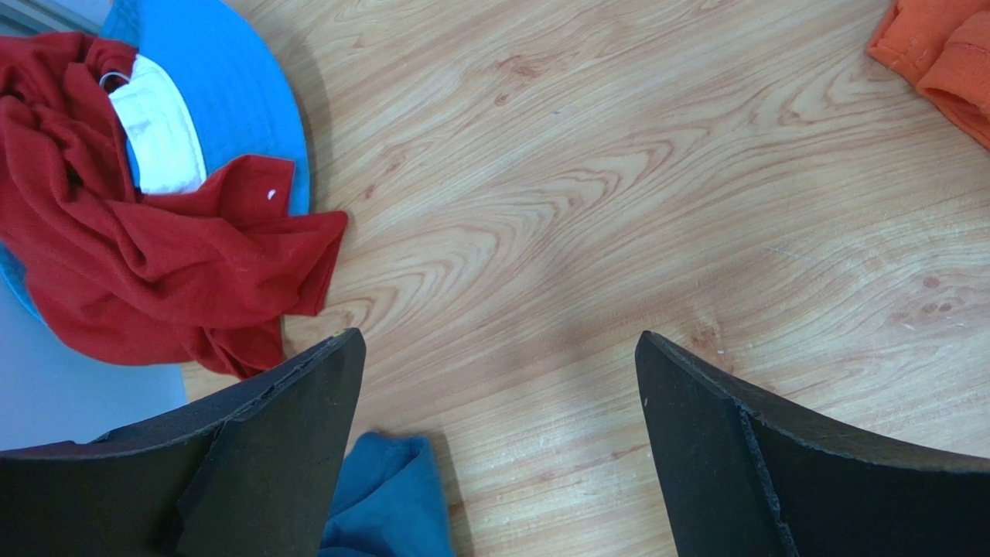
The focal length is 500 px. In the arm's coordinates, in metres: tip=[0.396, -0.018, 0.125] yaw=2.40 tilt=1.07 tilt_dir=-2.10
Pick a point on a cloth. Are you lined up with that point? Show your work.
Cloth: at (166, 279)
Where the gripper would land if it went straight down: (580, 353)
Offset right in the image ≈ -0.202 m
Offset up in the image ≈ 0.036 m
Image right, in the arm's axes = (cos(yaw), sin(yaw)) = (cos(2.40), sin(2.40)) = (-0.737, 0.675)
Image up, in the arm's axes = (-sin(yaw), cos(yaw)) = (-0.675, -0.737)
Move = offset right × image right + offset up × image up = -0.202 × (-0.737, 0.675) + 0.036 × (-0.675, -0.737) = (0.125, -0.163) m
New position = tip + move = (0.396, -0.018) + (0.125, -0.163) = (0.521, -0.181) m
Distance to move = √(0.125² + (-0.163)²) = 0.205 m
Lined up (within 0.02 m)? 0.205 ≥ 0.02, so no
